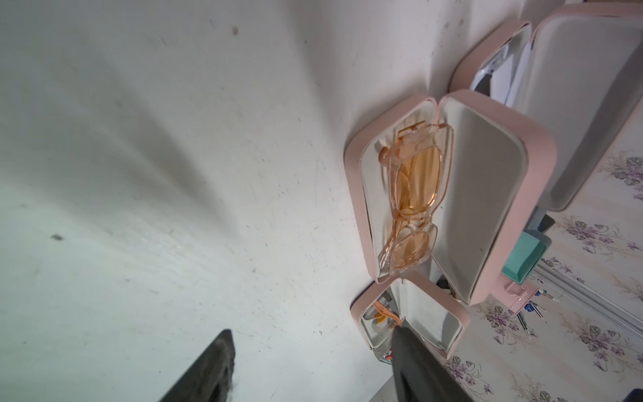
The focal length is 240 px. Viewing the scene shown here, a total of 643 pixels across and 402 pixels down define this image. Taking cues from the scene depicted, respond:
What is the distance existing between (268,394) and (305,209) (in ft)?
0.733

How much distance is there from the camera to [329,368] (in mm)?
326

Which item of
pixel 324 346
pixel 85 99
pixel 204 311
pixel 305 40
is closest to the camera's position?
pixel 85 99

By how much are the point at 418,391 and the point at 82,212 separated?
0.427ft

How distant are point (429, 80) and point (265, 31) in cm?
11.1

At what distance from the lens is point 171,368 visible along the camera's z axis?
155 mm

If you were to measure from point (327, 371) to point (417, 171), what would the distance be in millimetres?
293

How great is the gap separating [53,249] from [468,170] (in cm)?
20.2

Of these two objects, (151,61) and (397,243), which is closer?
(151,61)

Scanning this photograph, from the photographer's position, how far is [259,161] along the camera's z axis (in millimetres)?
115

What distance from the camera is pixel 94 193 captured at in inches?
3.40

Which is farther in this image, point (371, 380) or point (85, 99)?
point (371, 380)

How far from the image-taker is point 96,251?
0.096 m

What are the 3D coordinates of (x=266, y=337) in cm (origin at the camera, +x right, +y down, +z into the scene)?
(-4.5, 10.5, 19.8)

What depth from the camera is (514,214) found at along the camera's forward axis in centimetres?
12.7

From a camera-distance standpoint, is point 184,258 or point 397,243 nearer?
point 184,258

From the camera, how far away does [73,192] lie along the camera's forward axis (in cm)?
8.3

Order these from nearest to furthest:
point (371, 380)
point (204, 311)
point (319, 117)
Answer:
point (319, 117) < point (204, 311) < point (371, 380)

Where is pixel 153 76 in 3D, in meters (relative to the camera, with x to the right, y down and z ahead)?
(-0.056, -0.038, 0.080)

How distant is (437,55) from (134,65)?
0.153m

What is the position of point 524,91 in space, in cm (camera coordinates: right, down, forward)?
(15.9, -8.0, 19.3)

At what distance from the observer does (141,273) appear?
0.112m

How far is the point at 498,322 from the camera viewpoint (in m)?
0.798
